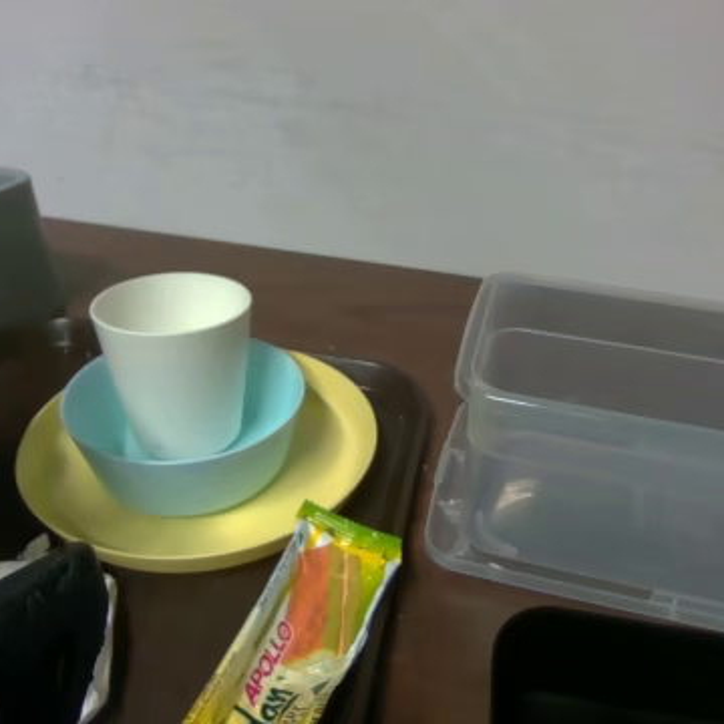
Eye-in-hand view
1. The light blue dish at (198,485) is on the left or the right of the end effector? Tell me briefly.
Looks like left.
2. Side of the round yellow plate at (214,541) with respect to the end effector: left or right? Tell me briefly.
Left, no doubt.
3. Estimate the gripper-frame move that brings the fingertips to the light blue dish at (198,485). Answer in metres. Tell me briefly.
Shift 0.099 metres left, 0.104 metres down and 0.174 metres forward.
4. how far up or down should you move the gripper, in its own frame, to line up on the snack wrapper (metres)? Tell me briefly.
A correction of 0.133 metres down.
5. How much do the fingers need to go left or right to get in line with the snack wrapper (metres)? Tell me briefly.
I'd say 0.044 metres left.
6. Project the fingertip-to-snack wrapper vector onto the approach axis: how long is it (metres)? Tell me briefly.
About 0.111 metres.
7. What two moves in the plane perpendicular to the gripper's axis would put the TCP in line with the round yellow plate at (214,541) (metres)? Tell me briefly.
Shift 0.094 metres left and 0.134 metres down.
